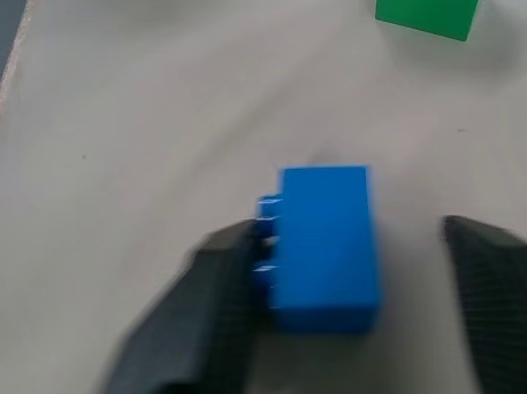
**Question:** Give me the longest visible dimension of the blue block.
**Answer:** 36 mm

